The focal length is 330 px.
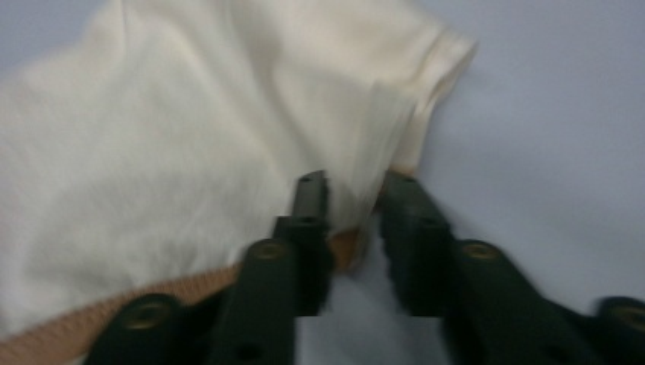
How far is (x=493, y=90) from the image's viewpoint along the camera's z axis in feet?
0.439

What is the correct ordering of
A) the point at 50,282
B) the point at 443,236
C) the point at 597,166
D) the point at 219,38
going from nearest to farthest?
the point at 443,236 → the point at 50,282 → the point at 597,166 → the point at 219,38

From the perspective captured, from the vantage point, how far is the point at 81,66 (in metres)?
0.144

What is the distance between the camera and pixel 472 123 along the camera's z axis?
12.9 cm

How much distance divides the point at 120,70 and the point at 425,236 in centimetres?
14.3

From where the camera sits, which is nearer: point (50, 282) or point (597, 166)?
point (50, 282)

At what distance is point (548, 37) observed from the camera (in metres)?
0.142

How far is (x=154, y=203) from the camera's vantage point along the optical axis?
11.0 cm

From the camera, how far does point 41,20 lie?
0.532 ft

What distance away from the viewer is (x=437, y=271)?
0.237ft

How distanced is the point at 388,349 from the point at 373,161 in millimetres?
59

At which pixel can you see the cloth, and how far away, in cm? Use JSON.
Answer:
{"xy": [189, 114], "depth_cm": 12.9}

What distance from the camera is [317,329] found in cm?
10.5

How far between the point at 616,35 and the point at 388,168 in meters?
0.124

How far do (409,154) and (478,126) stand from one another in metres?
0.040

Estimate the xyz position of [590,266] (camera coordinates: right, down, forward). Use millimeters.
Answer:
(88, 28, 108)

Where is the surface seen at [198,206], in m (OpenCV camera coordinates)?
(-0.041, 0.008, 0.109)

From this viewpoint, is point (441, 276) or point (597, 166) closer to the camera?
point (441, 276)
